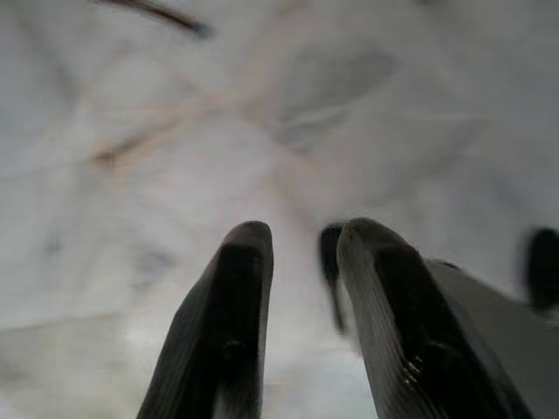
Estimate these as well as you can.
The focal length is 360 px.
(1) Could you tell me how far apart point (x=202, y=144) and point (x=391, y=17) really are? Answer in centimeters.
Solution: Roughly 48.6 cm.
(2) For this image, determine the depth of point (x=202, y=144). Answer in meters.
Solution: Roughly 0.755 m.
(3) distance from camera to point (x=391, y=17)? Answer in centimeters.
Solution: Roughly 75.7 cm.
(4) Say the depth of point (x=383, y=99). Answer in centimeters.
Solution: Roughly 74.4 cm.
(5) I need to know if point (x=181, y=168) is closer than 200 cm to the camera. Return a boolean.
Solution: True
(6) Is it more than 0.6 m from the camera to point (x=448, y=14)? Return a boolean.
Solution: True
